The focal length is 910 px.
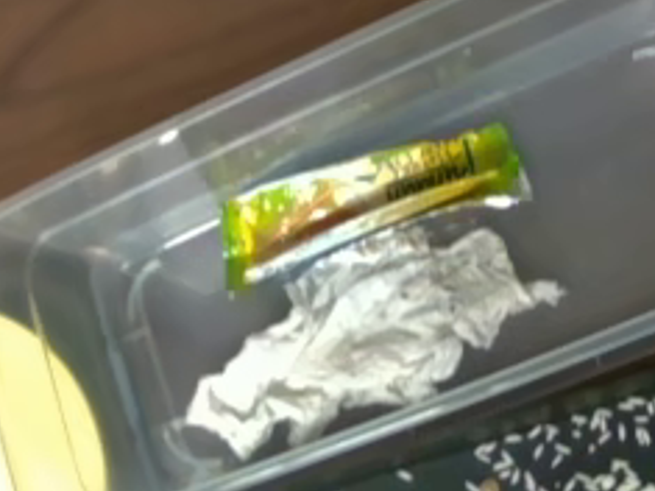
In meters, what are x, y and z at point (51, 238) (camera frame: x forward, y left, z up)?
(0.380, 0.116, 0.003)

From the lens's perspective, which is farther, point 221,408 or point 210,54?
point 210,54

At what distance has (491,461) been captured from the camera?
0.381 metres

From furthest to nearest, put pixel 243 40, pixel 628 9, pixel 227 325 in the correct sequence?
pixel 243 40 > pixel 227 325 > pixel 628 9

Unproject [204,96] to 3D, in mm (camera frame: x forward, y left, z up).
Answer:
(451, 61, 75)

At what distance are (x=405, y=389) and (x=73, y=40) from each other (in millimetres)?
258

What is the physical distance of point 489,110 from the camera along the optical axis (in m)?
0.402

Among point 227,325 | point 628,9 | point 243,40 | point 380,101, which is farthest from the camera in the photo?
point 243,40

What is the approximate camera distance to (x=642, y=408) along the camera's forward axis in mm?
368

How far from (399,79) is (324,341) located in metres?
0.115

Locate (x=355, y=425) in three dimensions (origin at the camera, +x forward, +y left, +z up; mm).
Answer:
(376, -12, -74)

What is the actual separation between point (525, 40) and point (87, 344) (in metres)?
0.236

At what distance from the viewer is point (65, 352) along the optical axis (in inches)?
15.63

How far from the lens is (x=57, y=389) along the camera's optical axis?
37.5 cm

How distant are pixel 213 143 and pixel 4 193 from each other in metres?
0.156

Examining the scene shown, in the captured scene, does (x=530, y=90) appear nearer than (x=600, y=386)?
No

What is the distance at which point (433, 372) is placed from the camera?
0.373 meters

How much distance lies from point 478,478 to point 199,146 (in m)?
0.181

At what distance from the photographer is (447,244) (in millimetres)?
393

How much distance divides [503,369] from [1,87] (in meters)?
0.306

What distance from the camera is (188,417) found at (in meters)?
0.397

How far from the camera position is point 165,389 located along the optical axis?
16.78 inches

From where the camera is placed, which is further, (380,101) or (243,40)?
(243,40)
